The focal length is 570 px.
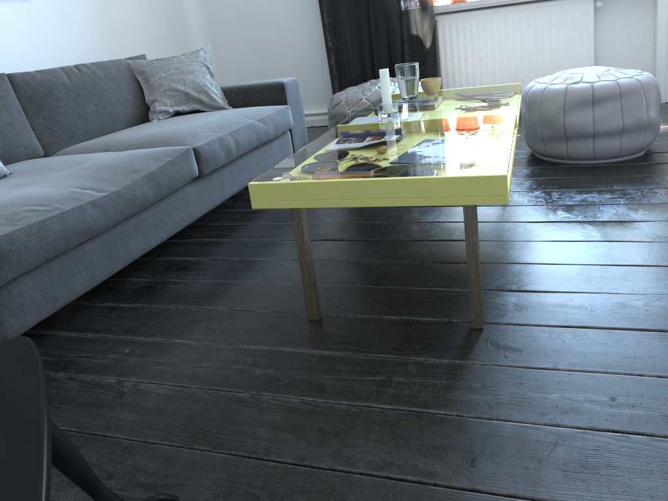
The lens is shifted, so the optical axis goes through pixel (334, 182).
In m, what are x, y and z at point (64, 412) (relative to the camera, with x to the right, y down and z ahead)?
(-0.59, 0.51, 1.26)

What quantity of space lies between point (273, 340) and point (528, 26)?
309 centimetres

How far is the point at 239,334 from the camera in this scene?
150cm

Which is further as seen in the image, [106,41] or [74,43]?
[106,41]

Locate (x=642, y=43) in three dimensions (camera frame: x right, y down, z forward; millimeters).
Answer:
(1979, -888, 3681)

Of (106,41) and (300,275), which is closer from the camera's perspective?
(300,275)

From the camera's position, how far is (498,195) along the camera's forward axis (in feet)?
3.93

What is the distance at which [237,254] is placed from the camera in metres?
2.05

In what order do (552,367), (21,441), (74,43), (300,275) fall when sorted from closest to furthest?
(21,441) → (552,367) → (300,275) → (74,43)

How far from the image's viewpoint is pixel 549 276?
62.4 inches

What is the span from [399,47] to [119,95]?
189 centimetres

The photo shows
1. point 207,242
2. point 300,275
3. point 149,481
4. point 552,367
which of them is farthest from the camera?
point 207,242

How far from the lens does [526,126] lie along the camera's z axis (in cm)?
276

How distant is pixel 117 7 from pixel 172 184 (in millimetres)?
1999

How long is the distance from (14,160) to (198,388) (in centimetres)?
150

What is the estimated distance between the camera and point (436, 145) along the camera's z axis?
8284 millimetres

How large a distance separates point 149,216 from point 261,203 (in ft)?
2.40

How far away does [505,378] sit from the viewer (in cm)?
118

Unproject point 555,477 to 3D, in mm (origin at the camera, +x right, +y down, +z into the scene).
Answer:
(356, 476, 923)

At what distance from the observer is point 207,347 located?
1453mm

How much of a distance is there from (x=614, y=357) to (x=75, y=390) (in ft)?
3.95

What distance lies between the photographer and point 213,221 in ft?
8.05

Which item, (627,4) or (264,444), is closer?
(264,444)
